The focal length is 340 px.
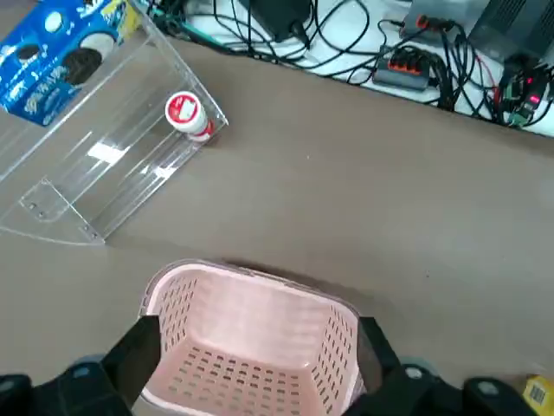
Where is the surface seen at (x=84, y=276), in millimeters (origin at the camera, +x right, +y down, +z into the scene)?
(-355, 116, 610)

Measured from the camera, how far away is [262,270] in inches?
23.87

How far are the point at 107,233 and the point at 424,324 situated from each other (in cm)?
59.6

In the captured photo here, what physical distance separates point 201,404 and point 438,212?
494 mm

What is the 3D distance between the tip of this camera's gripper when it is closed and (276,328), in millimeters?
468

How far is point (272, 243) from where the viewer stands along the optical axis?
606 mm

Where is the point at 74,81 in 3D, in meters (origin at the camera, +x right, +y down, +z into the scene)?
(-0.236, -0.151, 0.385)

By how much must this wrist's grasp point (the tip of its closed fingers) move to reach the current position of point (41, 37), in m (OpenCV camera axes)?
(-0.241, -0.235, 0.194)

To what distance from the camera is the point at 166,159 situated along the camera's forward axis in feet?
1.990

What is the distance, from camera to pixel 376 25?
0.604 m

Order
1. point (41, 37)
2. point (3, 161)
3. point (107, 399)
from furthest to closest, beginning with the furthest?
point (3, 161) → point (41, 37) → point (107, 399)

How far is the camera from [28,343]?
1.997ft

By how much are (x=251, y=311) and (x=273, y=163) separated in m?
0.268

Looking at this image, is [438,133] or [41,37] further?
[438,133]

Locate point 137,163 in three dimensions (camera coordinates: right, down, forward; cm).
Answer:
(-25.6, -8.9, 60.6)

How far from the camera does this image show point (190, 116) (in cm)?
48.9

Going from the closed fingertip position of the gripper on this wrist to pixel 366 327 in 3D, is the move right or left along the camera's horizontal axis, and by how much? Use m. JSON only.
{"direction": "right", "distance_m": 0.041}

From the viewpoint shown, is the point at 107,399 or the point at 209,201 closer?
the point at 107,399

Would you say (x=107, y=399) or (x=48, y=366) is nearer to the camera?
(x=107, y=399)

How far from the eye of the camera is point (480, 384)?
9.1 centimetres

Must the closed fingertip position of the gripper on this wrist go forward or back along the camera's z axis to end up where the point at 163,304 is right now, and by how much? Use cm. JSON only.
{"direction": "forward", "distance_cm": 30.6}

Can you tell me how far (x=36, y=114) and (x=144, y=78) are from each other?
0.855ft

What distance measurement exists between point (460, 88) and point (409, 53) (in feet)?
0.370

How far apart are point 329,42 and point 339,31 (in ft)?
0.094

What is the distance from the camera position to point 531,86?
59.5cm

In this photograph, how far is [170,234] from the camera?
0.609 metres

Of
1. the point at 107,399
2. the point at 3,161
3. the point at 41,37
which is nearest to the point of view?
the point at 107,399
